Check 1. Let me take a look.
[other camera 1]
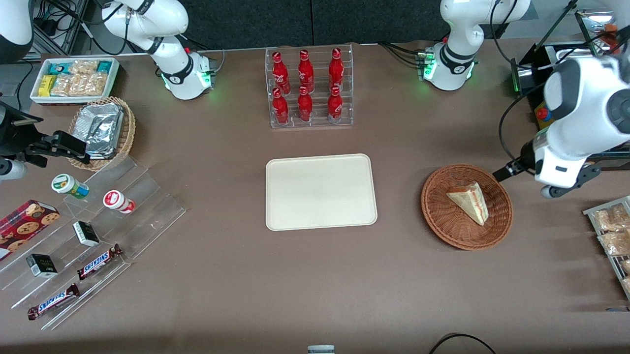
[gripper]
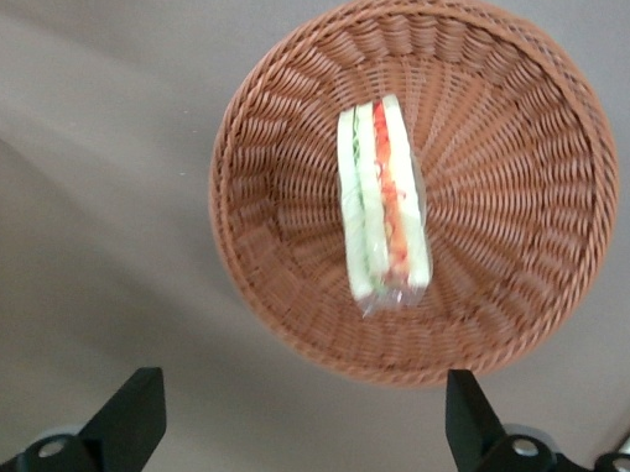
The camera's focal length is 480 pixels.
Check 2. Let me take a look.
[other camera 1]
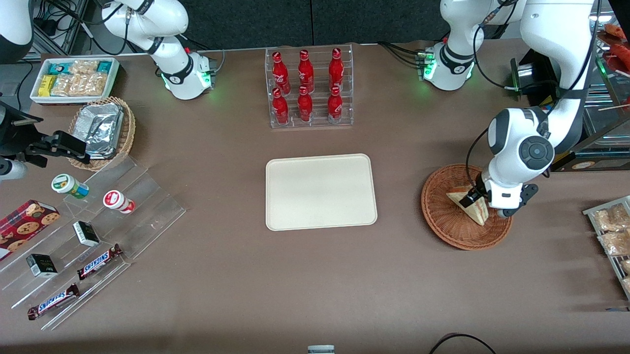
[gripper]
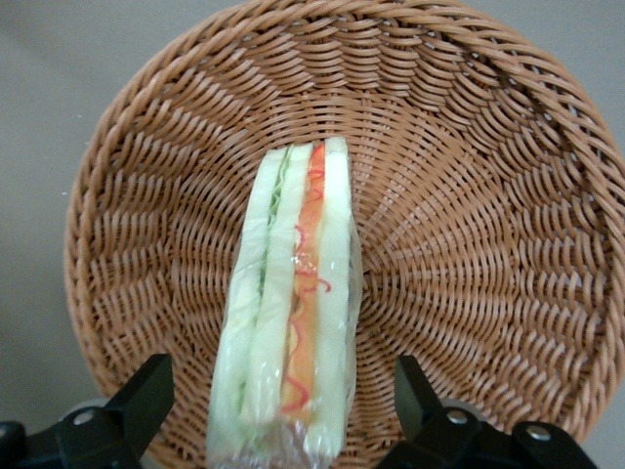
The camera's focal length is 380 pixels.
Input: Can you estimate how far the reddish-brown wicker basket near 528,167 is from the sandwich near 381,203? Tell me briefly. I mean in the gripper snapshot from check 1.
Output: Just about 13.9cm.
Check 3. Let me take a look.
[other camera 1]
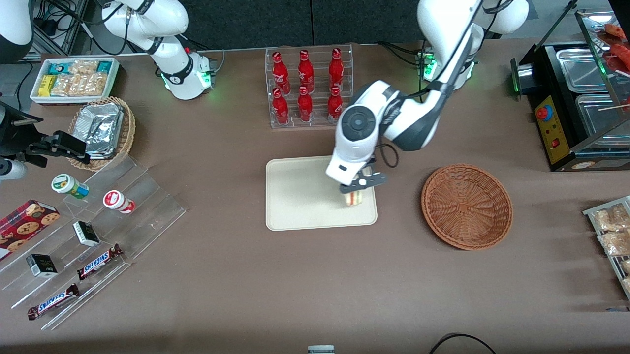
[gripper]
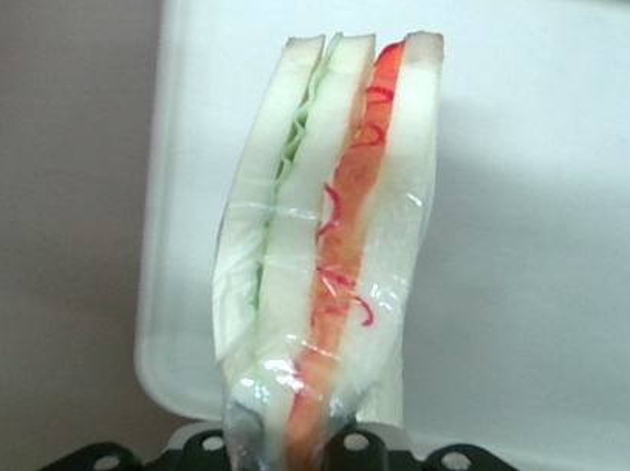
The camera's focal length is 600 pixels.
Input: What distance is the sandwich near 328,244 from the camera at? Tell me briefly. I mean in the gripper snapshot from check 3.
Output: 14.2cm.
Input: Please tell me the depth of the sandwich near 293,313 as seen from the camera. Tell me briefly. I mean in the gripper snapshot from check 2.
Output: Roughly 14.9cm.
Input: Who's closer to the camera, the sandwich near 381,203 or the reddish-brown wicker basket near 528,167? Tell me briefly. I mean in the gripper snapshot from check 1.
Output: The sandwich, I think.
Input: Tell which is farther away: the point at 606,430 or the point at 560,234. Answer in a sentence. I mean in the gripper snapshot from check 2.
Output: My answer is the point at 606,430.
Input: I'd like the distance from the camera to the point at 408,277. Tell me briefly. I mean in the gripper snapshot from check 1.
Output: 28.6cm from the camera.
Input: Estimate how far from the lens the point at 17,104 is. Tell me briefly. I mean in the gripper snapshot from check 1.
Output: 42.8cm.
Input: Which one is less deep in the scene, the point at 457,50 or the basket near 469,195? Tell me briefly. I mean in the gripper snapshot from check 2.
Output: Looks like the point at 457,50.
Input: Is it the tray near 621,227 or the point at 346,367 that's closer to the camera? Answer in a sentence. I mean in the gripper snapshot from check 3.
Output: The point at 346,367 is closest.
